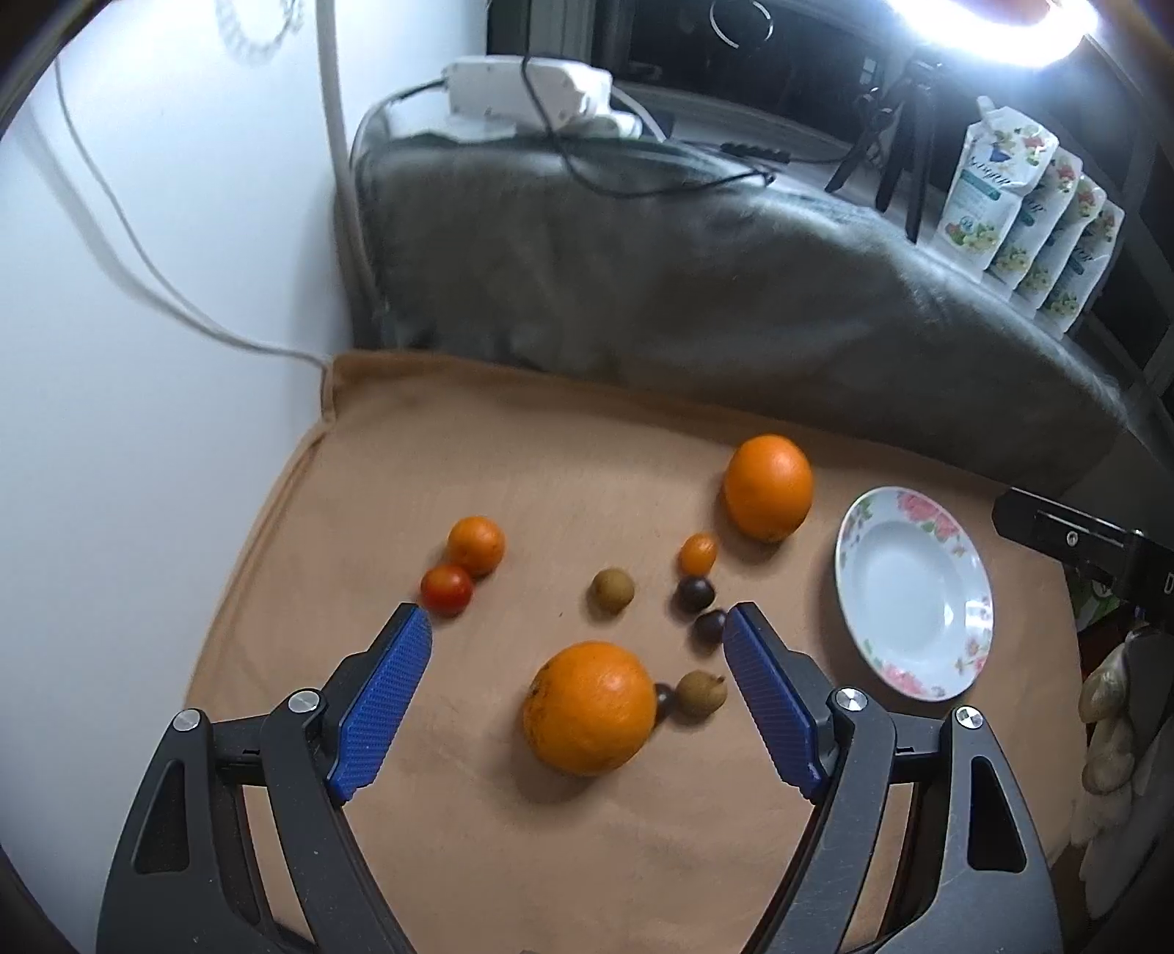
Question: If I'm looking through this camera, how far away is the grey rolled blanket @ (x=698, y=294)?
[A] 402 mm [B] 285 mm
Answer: B

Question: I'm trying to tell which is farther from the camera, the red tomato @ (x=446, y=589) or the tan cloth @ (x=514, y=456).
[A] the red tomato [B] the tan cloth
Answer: B

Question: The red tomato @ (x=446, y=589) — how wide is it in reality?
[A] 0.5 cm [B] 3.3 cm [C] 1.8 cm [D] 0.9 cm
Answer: B

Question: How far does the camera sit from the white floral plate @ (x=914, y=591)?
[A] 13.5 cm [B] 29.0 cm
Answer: B

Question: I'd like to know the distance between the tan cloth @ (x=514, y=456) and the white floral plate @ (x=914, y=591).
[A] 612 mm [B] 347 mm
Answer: B

